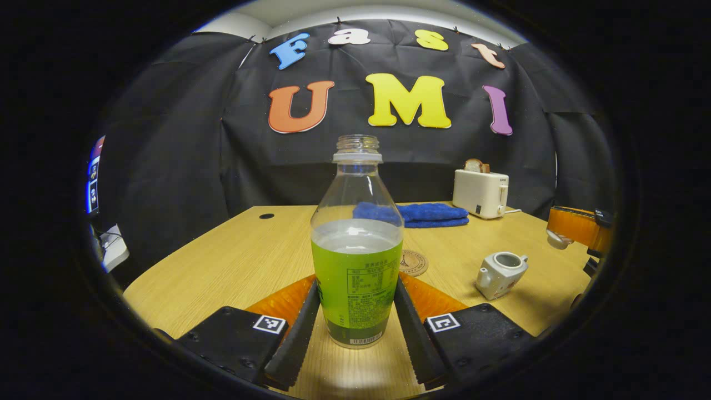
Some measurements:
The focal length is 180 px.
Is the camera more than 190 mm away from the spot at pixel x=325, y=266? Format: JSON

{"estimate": false}

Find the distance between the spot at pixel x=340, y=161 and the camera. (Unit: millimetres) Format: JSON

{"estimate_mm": 98}

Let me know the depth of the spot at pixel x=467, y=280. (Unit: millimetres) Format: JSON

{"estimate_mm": 211}

